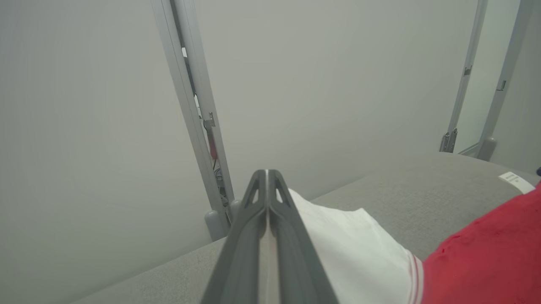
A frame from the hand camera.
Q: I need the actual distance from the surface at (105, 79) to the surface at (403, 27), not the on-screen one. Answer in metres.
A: 0.783 m
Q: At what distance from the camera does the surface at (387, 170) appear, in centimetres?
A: 44.1 cm
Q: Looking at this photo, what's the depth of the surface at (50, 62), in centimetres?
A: 33.4 cm
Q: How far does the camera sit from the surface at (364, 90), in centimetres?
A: 63.6 cm
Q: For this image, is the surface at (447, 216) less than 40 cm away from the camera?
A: yes
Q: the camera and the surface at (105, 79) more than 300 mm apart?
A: yes
